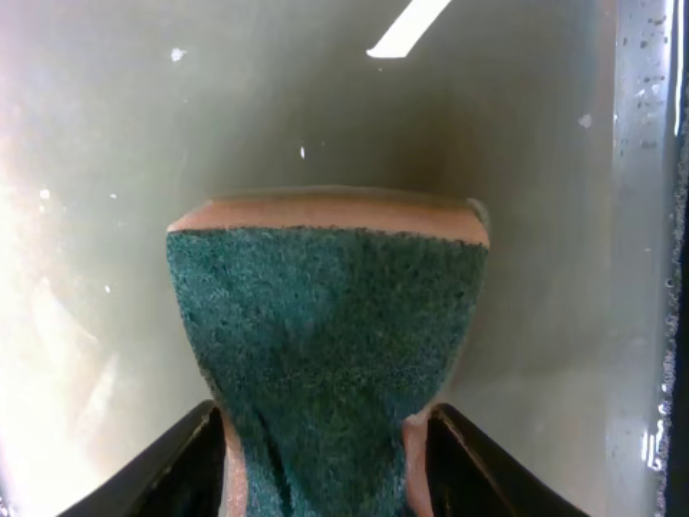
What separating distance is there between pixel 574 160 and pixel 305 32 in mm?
58

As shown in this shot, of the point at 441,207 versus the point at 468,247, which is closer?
the point at 468,247

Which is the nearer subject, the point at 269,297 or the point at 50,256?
the point at 269,297

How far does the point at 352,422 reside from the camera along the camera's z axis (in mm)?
84

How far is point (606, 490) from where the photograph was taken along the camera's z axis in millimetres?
114

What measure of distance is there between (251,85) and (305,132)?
0.014 metres

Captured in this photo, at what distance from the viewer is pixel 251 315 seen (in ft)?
0.259

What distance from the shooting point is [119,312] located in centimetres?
10.7

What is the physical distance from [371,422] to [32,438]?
0.311 ft

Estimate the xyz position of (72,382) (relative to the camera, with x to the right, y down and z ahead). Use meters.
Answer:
(-0.068, 0.031, 0.113)

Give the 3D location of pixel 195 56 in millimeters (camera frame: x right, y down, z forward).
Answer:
(-30, -40, 91)

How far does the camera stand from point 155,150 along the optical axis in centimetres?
9.6

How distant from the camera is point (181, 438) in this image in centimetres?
7.4

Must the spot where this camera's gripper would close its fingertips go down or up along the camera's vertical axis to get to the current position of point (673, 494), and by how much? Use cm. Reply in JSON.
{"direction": "down", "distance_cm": 1.9}

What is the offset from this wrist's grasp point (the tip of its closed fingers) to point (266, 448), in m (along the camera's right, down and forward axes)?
(-0.010, 0.002, -0.007)

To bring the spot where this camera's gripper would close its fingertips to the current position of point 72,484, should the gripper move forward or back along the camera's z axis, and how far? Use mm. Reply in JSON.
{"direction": "forward", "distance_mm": 27}

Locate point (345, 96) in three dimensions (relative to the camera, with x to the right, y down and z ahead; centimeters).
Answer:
(0.0, -3.2, 9.2)

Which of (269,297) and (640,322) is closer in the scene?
(269,297)

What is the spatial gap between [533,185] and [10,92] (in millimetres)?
110

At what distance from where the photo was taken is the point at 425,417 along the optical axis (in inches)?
3.42

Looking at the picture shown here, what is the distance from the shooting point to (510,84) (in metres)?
0.090

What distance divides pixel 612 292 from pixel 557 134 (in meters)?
0.036

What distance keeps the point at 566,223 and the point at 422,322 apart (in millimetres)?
41

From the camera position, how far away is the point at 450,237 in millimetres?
76

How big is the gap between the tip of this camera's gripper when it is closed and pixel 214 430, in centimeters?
2.2
